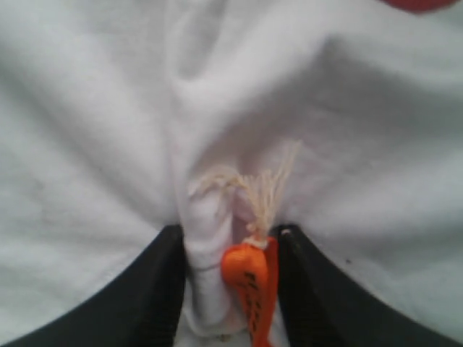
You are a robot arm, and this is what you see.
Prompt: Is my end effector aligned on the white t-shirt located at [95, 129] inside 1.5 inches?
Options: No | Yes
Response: No

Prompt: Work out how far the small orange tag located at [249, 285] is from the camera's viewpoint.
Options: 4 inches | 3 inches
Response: 4 inches

